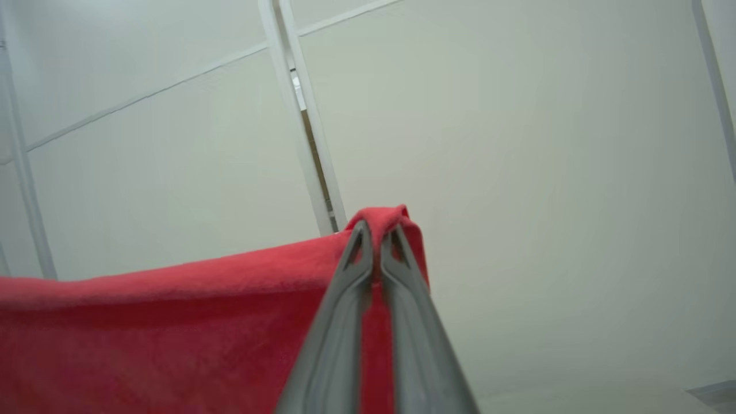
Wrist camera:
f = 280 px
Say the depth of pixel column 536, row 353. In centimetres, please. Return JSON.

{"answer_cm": 68.7}

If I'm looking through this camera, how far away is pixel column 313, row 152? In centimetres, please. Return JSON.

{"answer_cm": 68.2}

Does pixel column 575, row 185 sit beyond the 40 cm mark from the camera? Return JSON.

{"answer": true}

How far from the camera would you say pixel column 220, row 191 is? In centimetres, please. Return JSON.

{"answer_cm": 71.5}

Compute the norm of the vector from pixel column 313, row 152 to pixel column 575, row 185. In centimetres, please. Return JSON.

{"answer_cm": 60.2}

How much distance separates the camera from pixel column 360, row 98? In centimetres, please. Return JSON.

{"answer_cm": 65.6}

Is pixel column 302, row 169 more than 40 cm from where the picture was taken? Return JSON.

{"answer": true}

